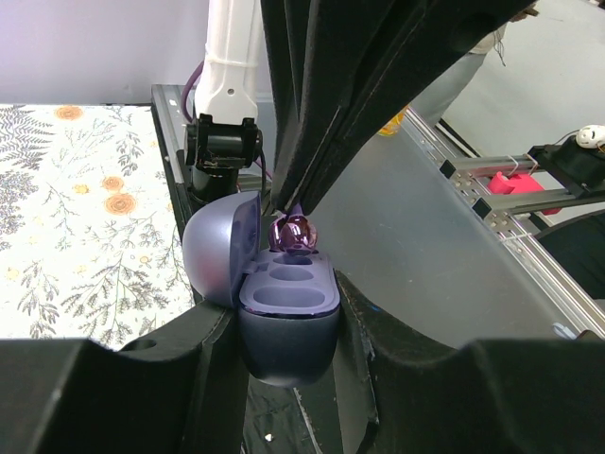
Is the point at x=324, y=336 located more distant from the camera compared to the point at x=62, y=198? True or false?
False.
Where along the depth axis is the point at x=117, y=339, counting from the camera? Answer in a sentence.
It's 367 millimetres away.
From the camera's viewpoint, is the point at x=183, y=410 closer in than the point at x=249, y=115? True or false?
True.
